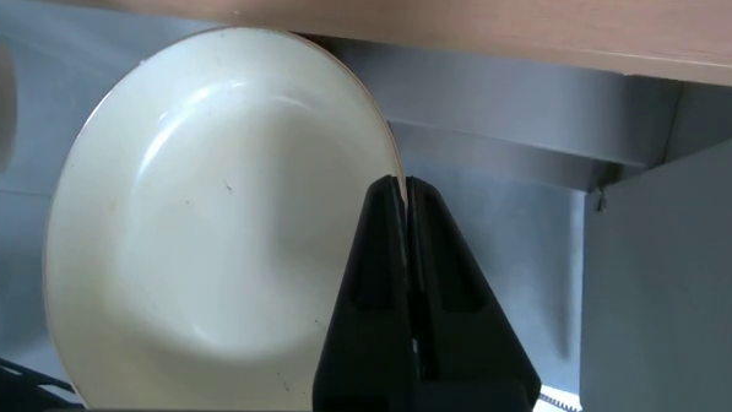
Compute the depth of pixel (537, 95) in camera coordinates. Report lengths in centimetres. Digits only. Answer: 50.8
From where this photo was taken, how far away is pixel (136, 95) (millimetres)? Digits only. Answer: 177
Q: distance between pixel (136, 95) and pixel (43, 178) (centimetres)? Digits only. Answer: 55.2
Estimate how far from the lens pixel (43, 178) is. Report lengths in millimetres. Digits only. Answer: 586
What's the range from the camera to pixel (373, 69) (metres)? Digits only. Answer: 0.576
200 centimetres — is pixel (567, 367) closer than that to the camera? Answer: Yes
